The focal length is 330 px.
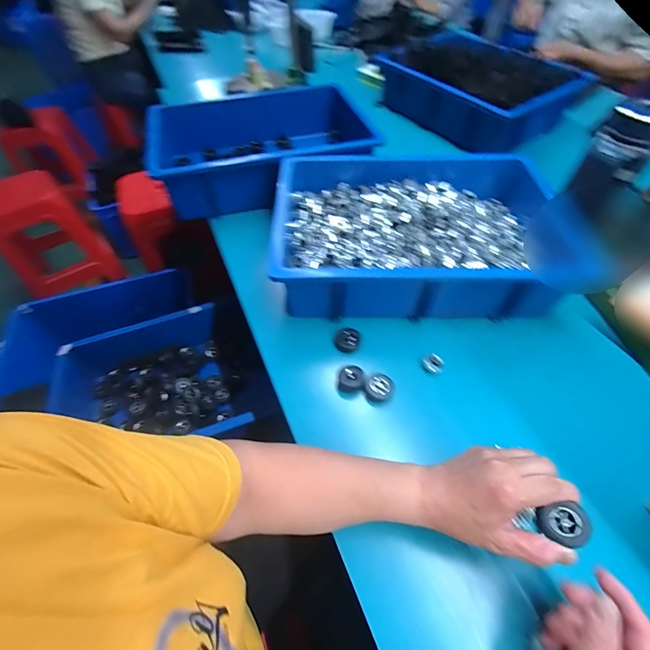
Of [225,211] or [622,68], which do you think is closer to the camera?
[225,211]

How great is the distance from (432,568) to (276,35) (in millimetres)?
1958

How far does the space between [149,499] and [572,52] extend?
196.8 cm

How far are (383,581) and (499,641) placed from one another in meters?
0.11

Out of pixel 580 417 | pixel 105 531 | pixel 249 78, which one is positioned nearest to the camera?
pixel 105 531

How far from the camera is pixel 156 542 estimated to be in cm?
21.6

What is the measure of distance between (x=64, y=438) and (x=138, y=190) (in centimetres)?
132.2

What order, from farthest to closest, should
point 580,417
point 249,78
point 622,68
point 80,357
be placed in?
point 622,68
point 249,78
point 80,357
point 580,417

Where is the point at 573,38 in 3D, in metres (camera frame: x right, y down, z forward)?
(1.017, -1.172, 1.350)

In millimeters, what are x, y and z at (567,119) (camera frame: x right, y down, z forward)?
(699, -594, 953)

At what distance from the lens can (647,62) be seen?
1.23 metres

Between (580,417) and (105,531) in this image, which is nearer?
(105,531)

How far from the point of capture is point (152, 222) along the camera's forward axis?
132.7cm

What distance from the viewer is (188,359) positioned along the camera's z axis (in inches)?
29.97

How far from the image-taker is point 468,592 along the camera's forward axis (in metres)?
0.34

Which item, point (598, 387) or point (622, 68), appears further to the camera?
point (622, 68)

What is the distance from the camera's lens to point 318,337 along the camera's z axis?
0.51 metres

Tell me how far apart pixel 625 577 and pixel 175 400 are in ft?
2.46

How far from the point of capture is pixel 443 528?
298mm

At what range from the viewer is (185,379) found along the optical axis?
2.344 ft

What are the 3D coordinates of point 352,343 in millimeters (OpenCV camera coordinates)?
(40, 28, 488)

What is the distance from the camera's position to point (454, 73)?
857mm

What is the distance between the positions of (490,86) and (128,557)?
1.07m
